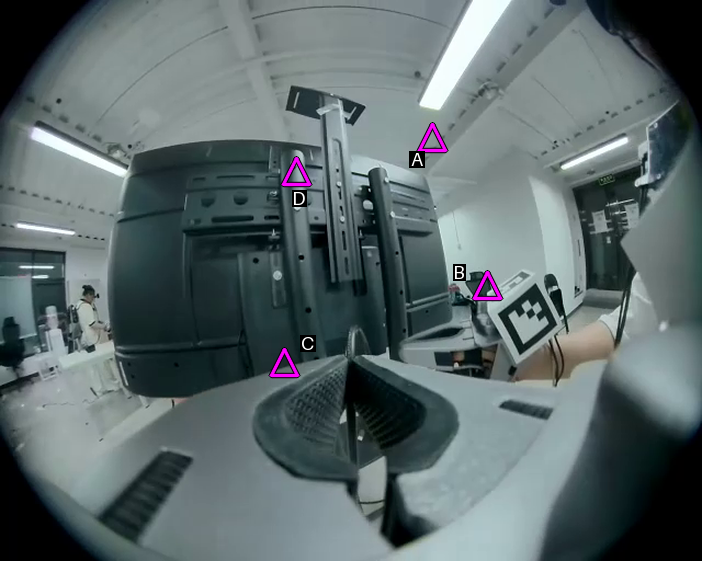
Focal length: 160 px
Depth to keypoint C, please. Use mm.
~322 millimetres.

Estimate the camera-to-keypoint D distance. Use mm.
~270 millimetres.

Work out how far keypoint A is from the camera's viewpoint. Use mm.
~1683 millimetres.

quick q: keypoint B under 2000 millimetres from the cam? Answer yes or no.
No.

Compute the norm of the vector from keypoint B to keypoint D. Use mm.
~3422 millimetres.

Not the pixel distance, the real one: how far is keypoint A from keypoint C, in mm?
~2768 millimetres.

